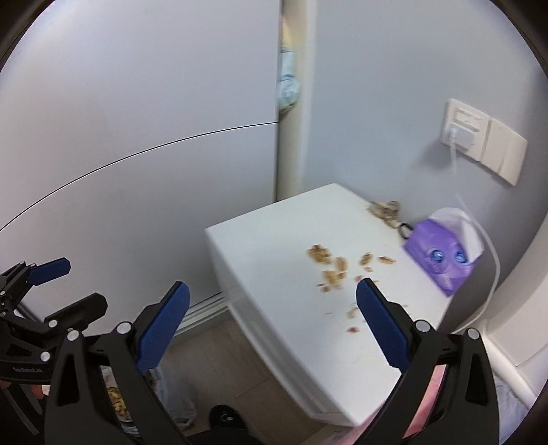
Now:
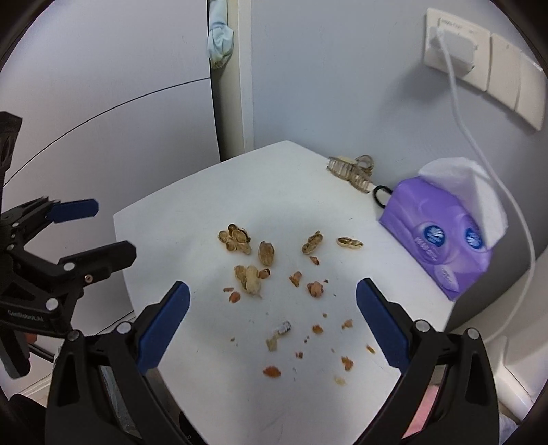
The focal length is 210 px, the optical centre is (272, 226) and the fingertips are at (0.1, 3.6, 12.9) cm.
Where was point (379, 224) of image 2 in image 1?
[404, 249]
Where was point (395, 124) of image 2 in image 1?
[417, 181]
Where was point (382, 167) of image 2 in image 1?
[406, 210]
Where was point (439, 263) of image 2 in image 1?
[440, 272]
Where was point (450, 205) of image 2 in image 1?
[447, 237]
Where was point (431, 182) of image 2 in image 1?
[437, 223]
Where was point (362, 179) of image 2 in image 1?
[392, 218]
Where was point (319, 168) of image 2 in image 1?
[362, 208]
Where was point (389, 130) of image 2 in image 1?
[413, 184]
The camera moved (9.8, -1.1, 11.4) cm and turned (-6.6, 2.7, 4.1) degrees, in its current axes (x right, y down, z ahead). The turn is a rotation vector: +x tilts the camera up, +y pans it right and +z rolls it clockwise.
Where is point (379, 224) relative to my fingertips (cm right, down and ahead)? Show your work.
Same point in image 1: (404, 249)
Lens distortion: too large to triangulate
Estimated depth ≈ 22.9 cm
Right of the camera ≈ 12.9 cm
Down from the camera ≈ -0.3 cm
From the fingertips = (right, down, depth) - fingertips = (12.9, -0.3, 22.9) - (0.1, 3.6, 12.9) = (12.8, -3.9, 10.0) cm
Would the fingertips close on that exact spot? no
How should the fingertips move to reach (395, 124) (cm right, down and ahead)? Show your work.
Same point in image 1: (417, 181)
Lens distortion: too large to triangulate
Estimated depth ≈ 22.3 cm
Right of the camera ≈ 16.6 cm
Down from the camera ≈ -13.8 cm
From the fingertips = (right, down, depth) - fingertips = (16.6, -13.8, 22.3) - (0.1, 3.6, 12.9) = (16.5, -17.4, 9.4) cm
Would the fingertips close on that exact spot? no
